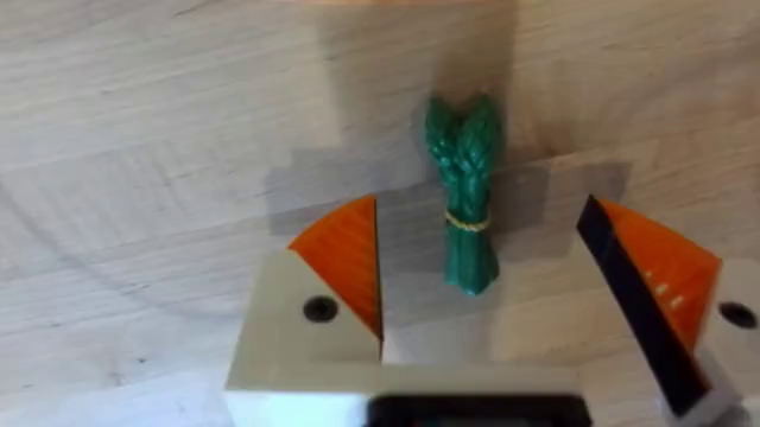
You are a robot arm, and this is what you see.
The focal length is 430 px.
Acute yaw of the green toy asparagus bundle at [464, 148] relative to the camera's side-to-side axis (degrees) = 85
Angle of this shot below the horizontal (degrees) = 67
